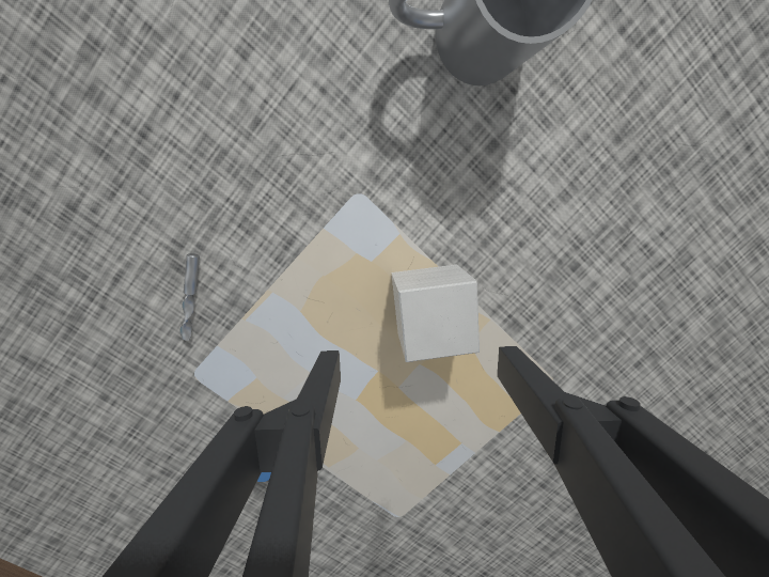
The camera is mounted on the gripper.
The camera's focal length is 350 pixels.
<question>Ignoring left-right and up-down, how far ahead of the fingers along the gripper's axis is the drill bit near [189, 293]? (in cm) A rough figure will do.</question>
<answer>about 15 centimeters</answer>
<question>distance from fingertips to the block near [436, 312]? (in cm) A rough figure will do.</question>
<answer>about 12 centimeters</answer>
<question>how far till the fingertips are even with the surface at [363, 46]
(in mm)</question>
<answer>about 161 millimeters</answer>
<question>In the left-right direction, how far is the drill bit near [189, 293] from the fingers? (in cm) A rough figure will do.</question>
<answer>left 17 centimeters</answer>
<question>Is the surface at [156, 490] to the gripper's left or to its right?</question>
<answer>left</answer>
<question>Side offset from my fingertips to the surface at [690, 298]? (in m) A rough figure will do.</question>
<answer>right 0.27 meters</answer>
